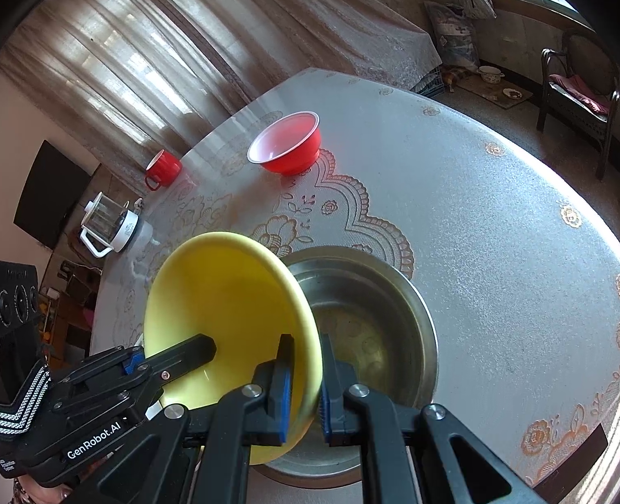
| point 282,280 or point 514,325 farther away | point 514,325 |
| est. distance point 282,280 to point 163,345 | 9.7 cm |
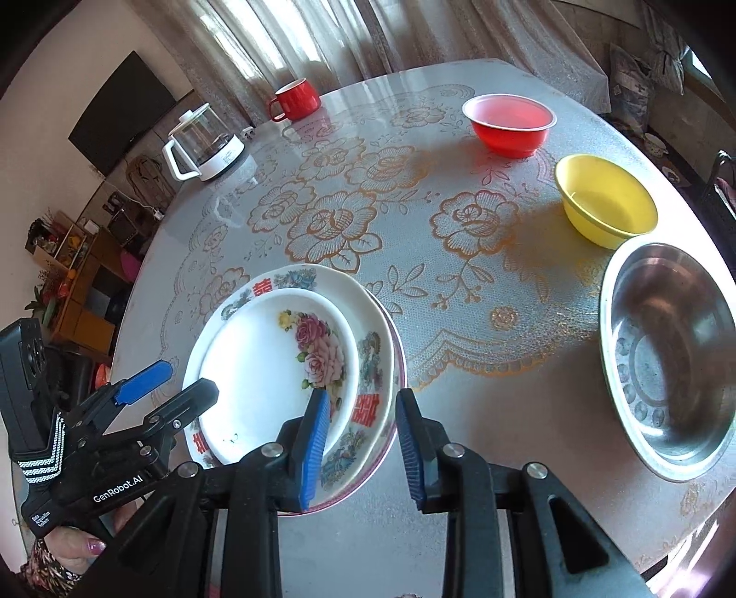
| point 489,312 or point 210,148 farther away | point 210,148 |
| est. distance point 210,148 to point 564,338 | 69.9 cm |
